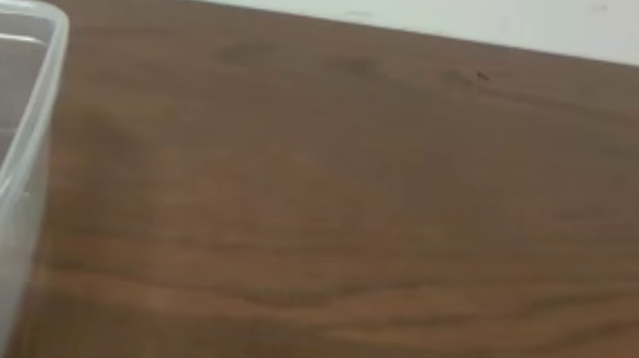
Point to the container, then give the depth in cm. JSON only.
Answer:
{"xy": [10, 206], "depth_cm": 20.2}

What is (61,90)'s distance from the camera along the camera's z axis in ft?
1.442

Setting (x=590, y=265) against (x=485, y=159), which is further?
(x=485, y=159)

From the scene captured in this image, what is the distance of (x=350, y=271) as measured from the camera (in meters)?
0.357

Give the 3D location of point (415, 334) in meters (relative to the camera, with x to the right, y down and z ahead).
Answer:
(0.042, 0.070, 0.332)

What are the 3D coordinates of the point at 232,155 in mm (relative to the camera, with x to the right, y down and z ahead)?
(-51, -14, 419)

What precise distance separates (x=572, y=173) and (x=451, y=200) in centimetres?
10.0

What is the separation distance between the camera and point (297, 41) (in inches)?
22.18

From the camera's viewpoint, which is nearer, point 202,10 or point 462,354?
point 462,354

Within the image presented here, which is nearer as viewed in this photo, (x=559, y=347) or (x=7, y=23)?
(x=7, y=23)

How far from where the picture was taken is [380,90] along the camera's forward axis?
52.2cm

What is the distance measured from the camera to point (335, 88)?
1.680ft

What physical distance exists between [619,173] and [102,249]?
33.6 cm

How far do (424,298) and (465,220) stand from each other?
75 millimetres

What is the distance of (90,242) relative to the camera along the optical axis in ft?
1.101

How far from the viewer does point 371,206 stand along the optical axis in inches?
15.94

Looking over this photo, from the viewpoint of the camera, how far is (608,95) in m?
0.589

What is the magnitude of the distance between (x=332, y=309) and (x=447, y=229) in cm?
9.9
